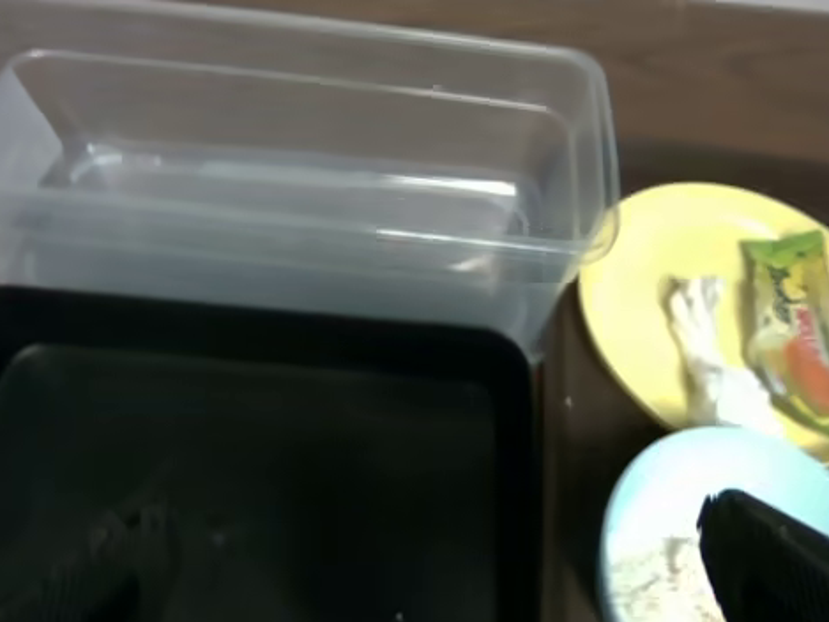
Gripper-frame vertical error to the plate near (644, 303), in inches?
down by 2.6 inches
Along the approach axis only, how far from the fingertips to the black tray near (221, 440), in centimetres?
15.0 centimetres
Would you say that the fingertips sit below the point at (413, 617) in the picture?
no
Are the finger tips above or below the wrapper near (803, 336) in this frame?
below
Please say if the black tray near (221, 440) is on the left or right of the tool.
left
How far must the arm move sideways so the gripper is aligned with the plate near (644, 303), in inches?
right by 4.8 inches
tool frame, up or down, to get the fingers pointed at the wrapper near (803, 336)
down
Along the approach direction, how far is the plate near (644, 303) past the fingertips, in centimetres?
23.4 centimetres
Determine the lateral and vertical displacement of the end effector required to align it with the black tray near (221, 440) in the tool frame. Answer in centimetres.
left by 10.3 centimetres; down by 10.1 centimetres
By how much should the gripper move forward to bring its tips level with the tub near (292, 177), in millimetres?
298 millimetres
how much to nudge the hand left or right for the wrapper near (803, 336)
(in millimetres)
right by 202 millimetres
